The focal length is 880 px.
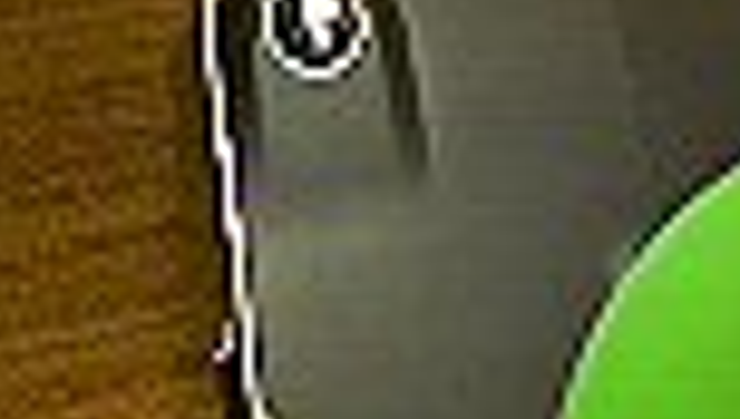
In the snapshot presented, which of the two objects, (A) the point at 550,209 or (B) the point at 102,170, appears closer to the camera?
(A) the point at 550,209

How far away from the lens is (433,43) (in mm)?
480

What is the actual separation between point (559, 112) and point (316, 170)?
0.447 feet

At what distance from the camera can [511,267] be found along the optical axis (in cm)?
44.3

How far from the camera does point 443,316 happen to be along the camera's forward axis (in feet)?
1.416

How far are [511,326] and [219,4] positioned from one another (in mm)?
225

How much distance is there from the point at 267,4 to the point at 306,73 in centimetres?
4.1

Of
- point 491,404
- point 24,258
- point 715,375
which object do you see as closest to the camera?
point 715,375

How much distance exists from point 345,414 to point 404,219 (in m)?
0.102

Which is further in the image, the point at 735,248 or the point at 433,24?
the point at 433,24

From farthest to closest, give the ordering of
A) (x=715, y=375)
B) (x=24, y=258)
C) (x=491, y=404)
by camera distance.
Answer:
(x=24, y=258) → (x=491, y=404) → (x=715, y=375)

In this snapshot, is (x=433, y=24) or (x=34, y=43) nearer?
(x=433, y=24)

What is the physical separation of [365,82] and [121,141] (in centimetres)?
33.3

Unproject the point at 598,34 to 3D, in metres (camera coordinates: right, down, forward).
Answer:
(0.129, -0.098, 0.496)

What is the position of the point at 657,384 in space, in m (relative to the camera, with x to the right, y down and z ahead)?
(0.042, 0.026, 0.125)

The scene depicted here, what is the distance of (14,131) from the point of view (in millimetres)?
725

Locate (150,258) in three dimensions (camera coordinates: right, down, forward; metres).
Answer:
(-0.175, 0.040, 0.723)

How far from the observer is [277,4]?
468mm

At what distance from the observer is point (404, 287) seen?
435mm

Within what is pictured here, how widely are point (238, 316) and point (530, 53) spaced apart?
21.2cm

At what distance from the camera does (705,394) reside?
115 mm

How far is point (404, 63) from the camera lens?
1.556 feet

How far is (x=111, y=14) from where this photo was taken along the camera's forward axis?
75.1 cm
